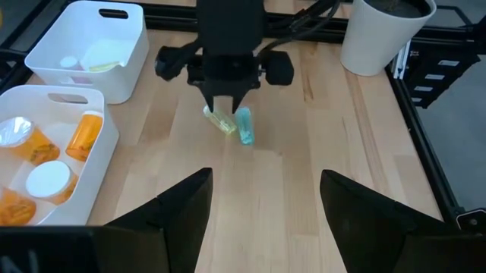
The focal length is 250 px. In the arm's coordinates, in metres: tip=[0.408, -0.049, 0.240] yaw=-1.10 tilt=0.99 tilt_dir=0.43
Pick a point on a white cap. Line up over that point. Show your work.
White cap: at (49, 177)
Where the gripper would land: (240, 271)
Error right in the image ≈ -0.229 m
Error up in the image ≈ 0.084 m
Image right, in the arm's axes = (cos(yaw), sin(yaw)) = (cos(-1.10), sin(-1.10)) = (0.454, -0.891)
Image up, in the arm's axes = (-sin(yaw), cos(yaw)) = (0.891, 0.454)
Move = error right × image right + error up × image up = -0.229 × (0.454, -0.891) + 0.084 × (0.891, 0.454) = (-0.029, 0.242) m
Goal = tip + move = (0.408, -0.049) + (-0.029, 0.242) = (0.379, 0.193) m
Distance to move = √((-0.029)² + 0.242²) = 0.244 m
Already lined up (within 0.02 m)? 0.244 ≥ 0.02, so no
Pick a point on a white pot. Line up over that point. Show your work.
White pot: at (380, 31)
Where the gripper would land: (240, 271)
Error right in the image ≈ 0.235 m
Error up in the image ≈ 0.358 m
Image right, in the arm's axes = (cos(yaw), sin(yaw)) = (cos(-1.10), sin(-1.10)) = (0.454, -0.891)
Image up, in the arm's axes = (-sin(yaw), cos(yaw)) = (0.891, 0.454)
Move = error right × image right + error up × image up = 0.235 × (0.454, -0.891) + 0.358 × (0.891, 0.454) = (0.426, -0.047) m
Goal = tip + move = (0.408, -0.049) + (0.426, -0.047) = (0.834, -0.096) m
Distance to move = √(0.426² + (-0.047)²) = 0.429 m
Already lined up (within 0.02 m)? 0.429 ≥ 0.02, so no
